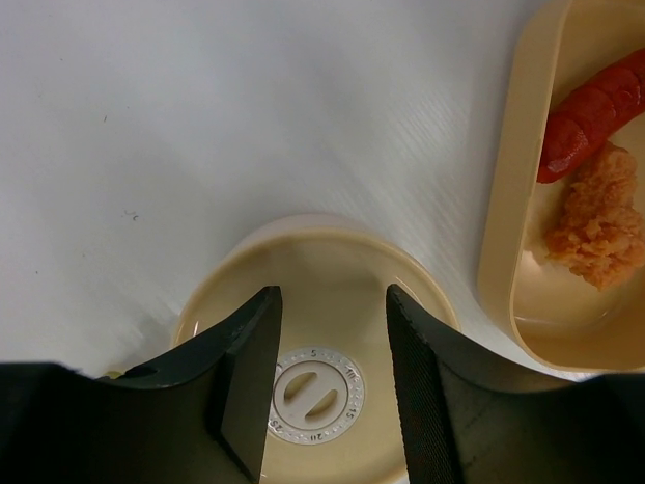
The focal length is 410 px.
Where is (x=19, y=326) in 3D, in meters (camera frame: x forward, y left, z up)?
(0.213, 0.159, -0.044)

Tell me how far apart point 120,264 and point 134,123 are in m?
0.072

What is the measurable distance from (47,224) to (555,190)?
0.868 ft

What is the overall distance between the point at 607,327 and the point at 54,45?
1.053 feet

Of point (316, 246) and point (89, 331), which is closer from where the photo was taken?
point (316, 246)

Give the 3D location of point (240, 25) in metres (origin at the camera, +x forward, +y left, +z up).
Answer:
(0.193, 0.039, 0.103)

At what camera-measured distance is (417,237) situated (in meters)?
0.218

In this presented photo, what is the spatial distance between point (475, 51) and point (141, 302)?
21.6cm

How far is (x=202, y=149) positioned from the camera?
0.203 meters

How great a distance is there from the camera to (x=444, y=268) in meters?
0.223

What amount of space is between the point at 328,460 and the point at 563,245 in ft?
0.500

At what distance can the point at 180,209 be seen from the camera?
0.207 meters

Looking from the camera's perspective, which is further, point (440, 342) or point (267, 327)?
point (267, 327)

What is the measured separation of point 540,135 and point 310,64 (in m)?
0.111

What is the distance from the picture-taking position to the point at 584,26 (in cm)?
20.0

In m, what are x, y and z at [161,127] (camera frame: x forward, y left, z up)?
(0.199, 0.079, 0.056)

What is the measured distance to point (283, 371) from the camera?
15.5cm

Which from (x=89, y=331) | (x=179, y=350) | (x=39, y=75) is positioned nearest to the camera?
(x=179, y=350)

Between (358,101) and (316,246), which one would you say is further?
(358,101)

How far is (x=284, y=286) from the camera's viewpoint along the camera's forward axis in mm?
146

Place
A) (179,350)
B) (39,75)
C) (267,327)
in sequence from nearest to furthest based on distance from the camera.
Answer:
(179,350), (267,327), (39,75)

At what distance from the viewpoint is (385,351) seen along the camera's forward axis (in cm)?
15.5

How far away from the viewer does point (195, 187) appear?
8.10 inches
